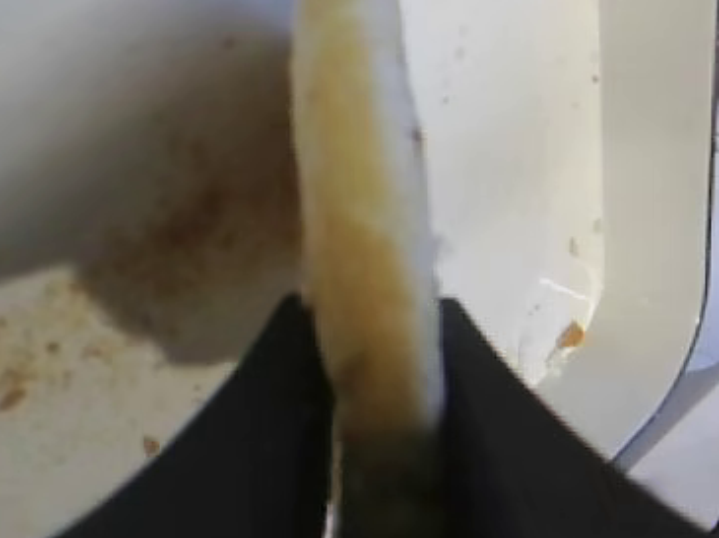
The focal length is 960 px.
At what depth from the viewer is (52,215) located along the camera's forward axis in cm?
13.7

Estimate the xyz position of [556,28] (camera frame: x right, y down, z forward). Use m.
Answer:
(0.043, -0.052, 0.205)

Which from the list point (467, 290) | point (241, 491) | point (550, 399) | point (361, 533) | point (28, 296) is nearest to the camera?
point (241, 491)

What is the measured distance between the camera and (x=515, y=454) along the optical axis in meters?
0.083

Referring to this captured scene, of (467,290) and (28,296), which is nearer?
(28,296)

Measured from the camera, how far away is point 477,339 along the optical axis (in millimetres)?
105

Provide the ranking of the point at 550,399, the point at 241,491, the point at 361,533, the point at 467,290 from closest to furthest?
1. the point at 241,491
2. the point at 361,533
3. the point at 467,290
4. the point at 550,399

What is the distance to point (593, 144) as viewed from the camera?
233 millimetres

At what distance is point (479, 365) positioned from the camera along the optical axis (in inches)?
3.89

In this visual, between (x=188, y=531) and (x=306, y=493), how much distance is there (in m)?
0.023

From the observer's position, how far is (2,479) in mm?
149

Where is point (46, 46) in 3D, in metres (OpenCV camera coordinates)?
(-0.042, -0.030, 0.127)

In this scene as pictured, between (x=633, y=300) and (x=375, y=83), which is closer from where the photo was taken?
(x=375, y=83)

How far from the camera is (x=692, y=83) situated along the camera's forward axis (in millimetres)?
214

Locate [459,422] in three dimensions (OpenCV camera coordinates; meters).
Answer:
(0.009, 0.014, 0.090)

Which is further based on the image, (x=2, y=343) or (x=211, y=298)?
(x=211, y=298)

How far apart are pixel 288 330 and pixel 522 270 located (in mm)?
131

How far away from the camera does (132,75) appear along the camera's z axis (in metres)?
0.137

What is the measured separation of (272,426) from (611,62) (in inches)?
6.32

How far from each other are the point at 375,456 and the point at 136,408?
0.076 m

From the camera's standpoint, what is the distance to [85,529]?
0.072 meters
